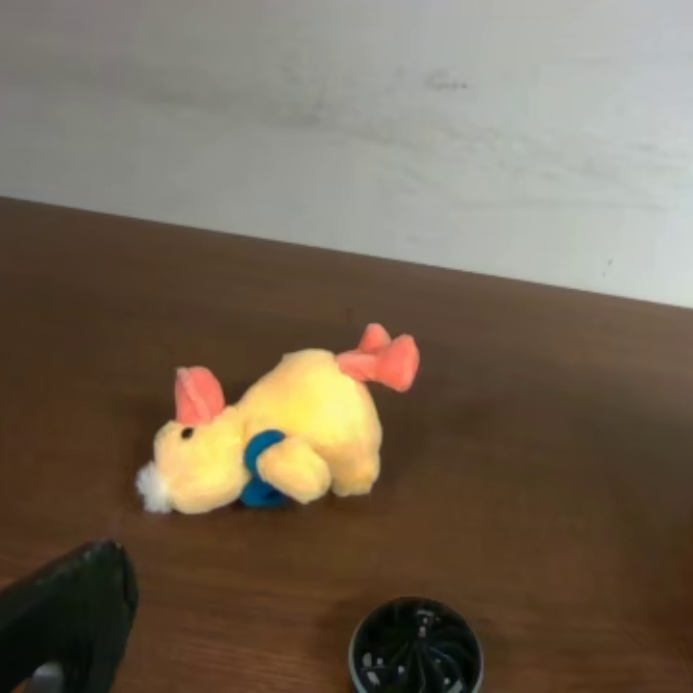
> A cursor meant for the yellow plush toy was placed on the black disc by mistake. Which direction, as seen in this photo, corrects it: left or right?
left
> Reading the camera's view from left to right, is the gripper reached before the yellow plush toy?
no
